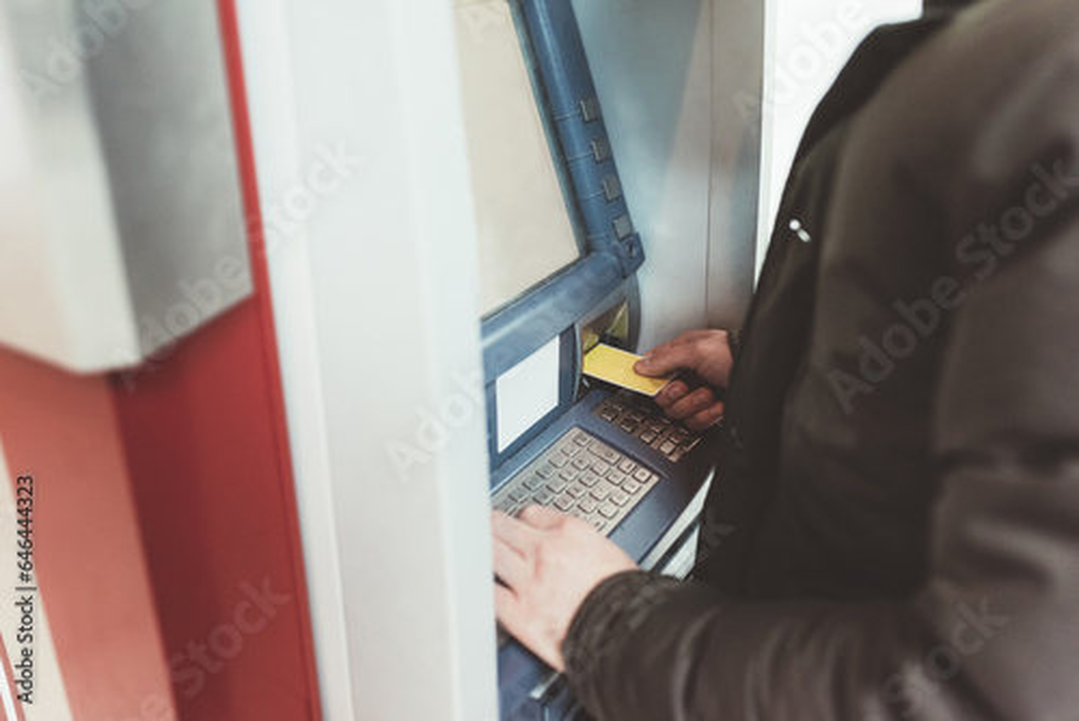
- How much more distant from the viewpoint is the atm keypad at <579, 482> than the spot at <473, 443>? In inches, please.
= 12.4
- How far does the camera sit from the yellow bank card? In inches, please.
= 50.6
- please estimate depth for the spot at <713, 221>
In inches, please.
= 50.1
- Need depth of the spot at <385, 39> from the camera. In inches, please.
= 30.9
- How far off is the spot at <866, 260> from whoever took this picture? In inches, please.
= 35.4
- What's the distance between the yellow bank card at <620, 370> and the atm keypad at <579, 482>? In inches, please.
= 5.5
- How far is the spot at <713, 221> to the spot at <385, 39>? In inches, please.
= 21.1
